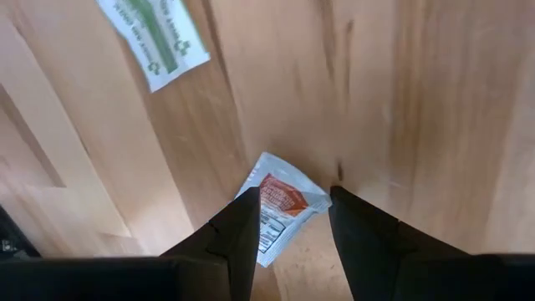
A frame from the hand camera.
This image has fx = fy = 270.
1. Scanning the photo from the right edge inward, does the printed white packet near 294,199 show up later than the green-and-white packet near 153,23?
no
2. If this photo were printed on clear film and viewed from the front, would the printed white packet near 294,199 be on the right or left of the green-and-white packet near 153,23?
right
